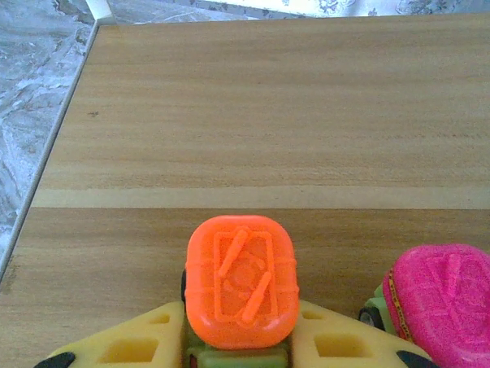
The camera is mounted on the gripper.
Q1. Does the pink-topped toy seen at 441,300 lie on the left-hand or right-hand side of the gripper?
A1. right

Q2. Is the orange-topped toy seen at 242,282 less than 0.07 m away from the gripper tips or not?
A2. yes

